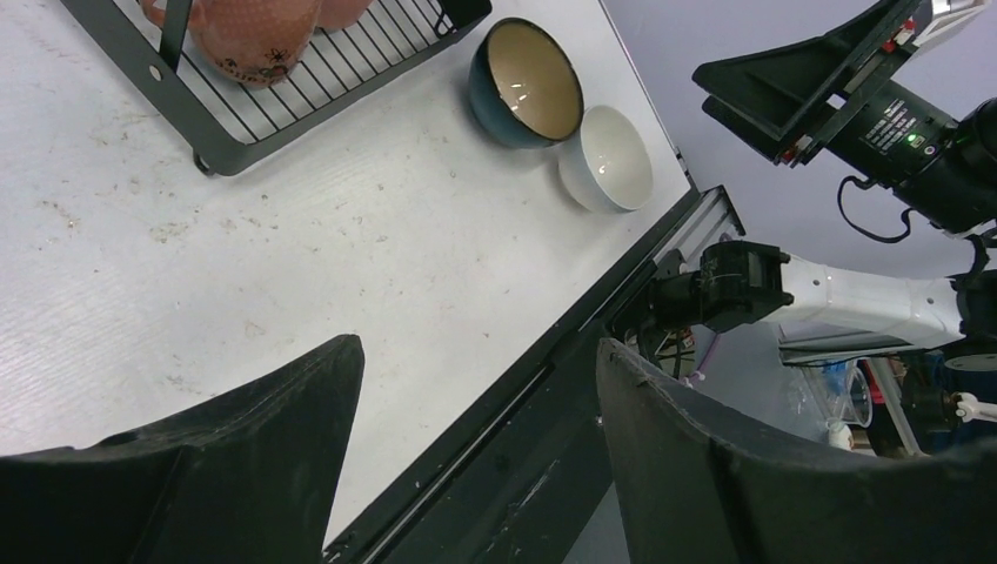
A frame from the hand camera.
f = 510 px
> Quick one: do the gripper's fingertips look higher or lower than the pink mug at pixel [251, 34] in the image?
Lower
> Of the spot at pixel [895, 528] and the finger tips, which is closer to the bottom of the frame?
The spot at pixel [895, 528]
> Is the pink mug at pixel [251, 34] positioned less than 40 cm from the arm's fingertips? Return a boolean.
True
